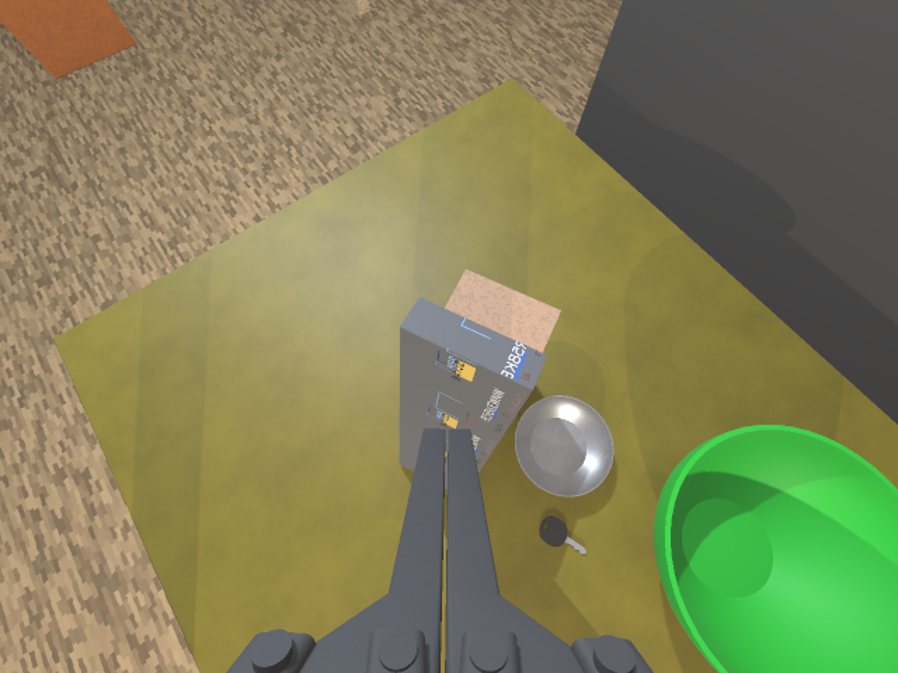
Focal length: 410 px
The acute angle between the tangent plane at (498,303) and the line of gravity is 90°.
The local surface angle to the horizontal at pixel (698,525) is 0°.
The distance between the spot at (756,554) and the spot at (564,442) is 191 mm.
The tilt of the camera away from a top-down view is 20°.
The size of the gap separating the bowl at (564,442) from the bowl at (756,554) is 44 mm.
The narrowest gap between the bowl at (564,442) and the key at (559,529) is 27 mm.
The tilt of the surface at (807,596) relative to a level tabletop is 45°.
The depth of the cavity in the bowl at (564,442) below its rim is 20 mm.
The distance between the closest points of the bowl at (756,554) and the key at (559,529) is 60 mm.
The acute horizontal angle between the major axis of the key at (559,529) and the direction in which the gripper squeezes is 31°.
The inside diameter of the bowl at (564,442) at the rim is 89 mm.
